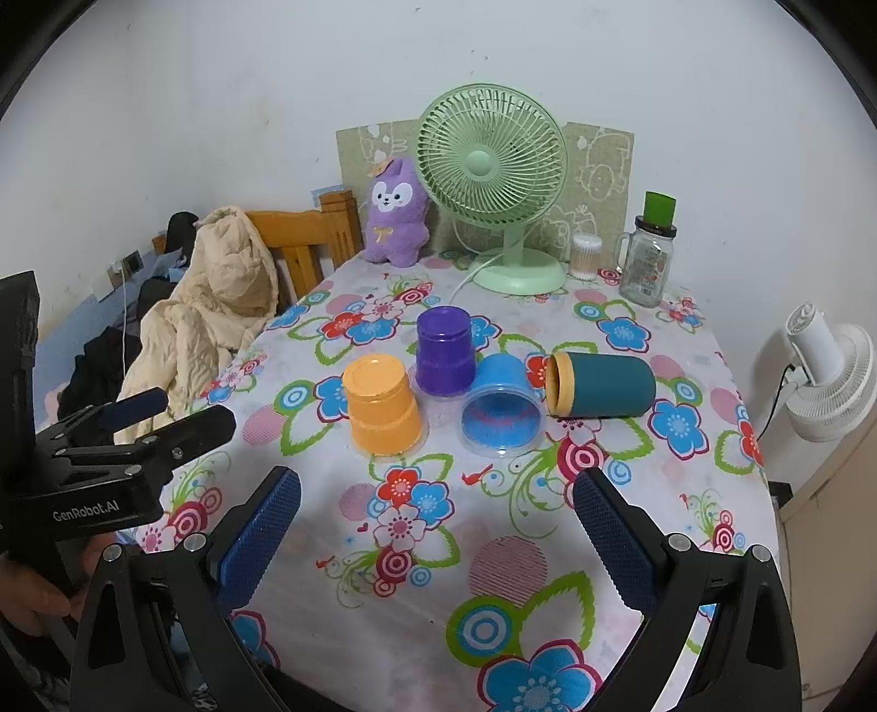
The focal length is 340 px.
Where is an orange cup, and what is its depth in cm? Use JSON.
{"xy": [382, 406], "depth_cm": 26.2}
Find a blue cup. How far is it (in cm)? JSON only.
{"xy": [504, 416], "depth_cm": 31.6}
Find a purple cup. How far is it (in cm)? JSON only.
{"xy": [445, 354], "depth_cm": 32.4}
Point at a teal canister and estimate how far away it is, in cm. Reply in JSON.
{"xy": [582, 384], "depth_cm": 28.8}
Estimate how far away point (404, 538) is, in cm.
24.2
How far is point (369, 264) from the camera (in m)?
0.651
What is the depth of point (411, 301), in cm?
52.0
